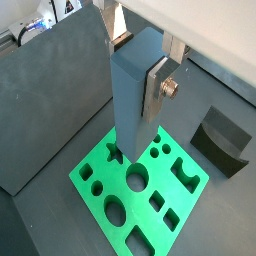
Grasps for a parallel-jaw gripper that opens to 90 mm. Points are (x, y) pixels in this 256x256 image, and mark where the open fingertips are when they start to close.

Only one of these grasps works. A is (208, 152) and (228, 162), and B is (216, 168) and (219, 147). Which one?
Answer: B

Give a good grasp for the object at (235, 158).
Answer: [[187, 136], [214, 137]]

